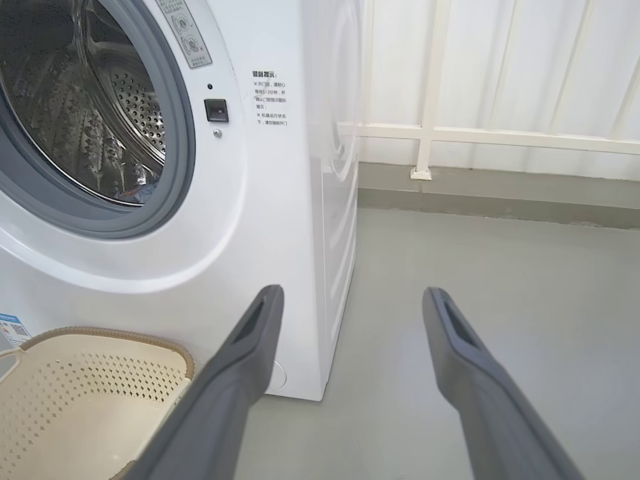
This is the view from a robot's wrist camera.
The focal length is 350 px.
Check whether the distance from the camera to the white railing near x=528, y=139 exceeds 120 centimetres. No.
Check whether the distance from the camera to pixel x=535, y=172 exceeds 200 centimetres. No.
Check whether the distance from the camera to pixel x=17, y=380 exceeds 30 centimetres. Yes.
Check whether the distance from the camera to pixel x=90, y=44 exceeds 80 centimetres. No.
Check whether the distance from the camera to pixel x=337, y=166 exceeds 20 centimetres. Yes.
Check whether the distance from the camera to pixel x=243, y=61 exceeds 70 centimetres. No.
